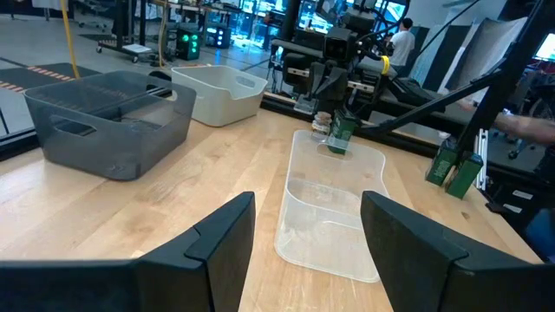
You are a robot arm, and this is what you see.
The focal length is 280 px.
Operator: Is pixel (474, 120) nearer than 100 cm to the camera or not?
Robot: yes
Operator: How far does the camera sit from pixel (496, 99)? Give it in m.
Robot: around 0.634 m
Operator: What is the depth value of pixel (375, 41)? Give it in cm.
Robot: around 54.9 cm
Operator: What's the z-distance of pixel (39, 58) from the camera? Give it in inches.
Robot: around 124.4 in
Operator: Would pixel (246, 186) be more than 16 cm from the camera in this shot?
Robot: yes
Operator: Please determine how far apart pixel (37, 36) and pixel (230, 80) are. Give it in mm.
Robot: around 4821 mm
